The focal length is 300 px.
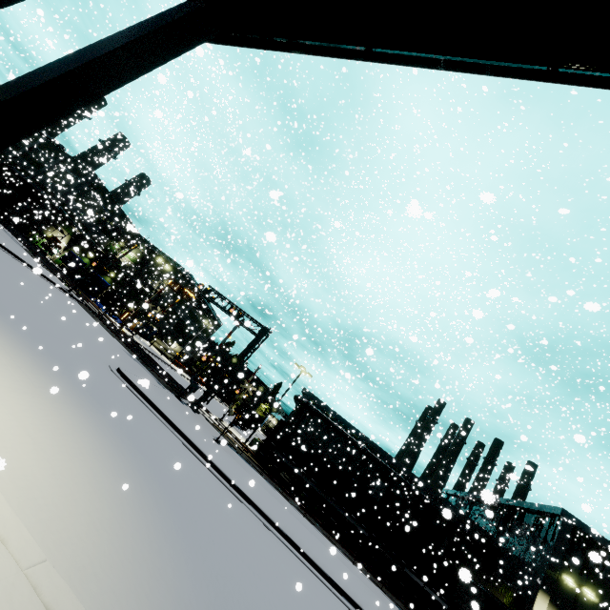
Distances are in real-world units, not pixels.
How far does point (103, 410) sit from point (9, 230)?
130 feet

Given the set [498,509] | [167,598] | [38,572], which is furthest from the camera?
[498,509]

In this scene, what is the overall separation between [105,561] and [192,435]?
461 inches

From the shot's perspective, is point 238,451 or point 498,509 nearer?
point 238,451

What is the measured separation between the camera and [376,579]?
67.1ft

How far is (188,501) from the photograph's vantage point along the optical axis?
8773 millimetres

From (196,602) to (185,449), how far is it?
29.2 feet

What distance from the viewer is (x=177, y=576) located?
5520 millimetres

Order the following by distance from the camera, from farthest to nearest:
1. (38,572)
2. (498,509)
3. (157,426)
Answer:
(498,509) > (157,426) > (38,572)

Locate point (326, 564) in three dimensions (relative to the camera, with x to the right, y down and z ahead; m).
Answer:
(0.96, 11.57, 13.59)

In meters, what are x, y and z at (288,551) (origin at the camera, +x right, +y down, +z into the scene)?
(-0.66, 9.73, 12.05)

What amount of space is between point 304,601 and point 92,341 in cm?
1740

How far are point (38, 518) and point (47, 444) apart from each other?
2.10m

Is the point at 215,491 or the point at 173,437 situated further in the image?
the point at 173,437

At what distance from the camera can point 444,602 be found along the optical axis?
22.8 meters

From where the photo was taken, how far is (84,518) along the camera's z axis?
4996 mm

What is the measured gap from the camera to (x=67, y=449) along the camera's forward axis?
6348 millimetres

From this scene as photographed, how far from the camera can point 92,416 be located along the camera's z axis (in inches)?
346

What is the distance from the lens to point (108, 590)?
4137mm

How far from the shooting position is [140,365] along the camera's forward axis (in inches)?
1006

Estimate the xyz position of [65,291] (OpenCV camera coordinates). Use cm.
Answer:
(-2218, -128, 2822)

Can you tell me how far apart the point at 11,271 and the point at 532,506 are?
53266 millimetres

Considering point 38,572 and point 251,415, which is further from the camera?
point 251,415
